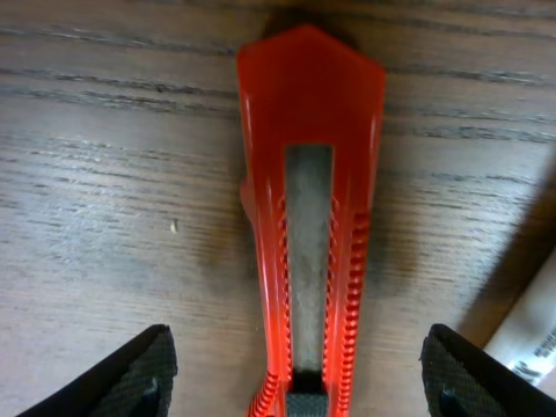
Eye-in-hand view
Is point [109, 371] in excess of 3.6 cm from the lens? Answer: yes
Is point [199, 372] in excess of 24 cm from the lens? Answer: no
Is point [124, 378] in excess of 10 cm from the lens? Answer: no
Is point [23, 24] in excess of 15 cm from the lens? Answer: no
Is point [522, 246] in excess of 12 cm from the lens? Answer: no
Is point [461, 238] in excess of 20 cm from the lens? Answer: no
